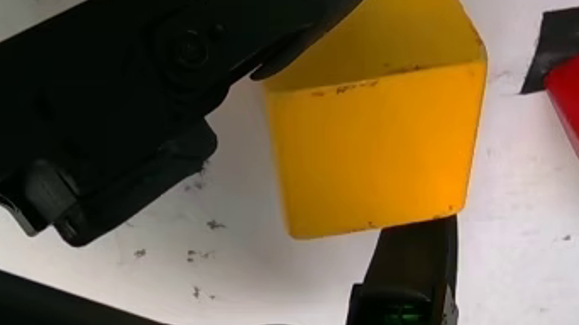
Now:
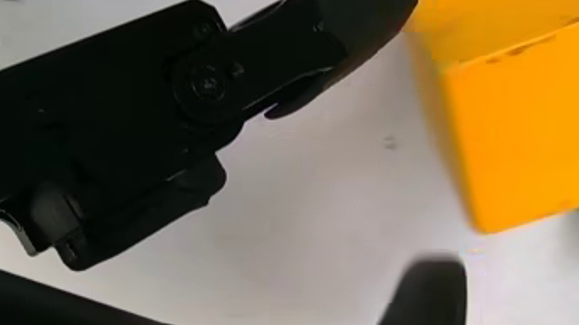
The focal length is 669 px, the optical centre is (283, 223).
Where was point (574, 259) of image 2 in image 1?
out of view
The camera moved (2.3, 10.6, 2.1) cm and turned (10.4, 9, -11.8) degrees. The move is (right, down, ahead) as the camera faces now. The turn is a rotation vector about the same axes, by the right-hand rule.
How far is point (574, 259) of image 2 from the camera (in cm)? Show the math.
In image 1: out of view, so can't triangulate
Depth ≈ 31.7 cm
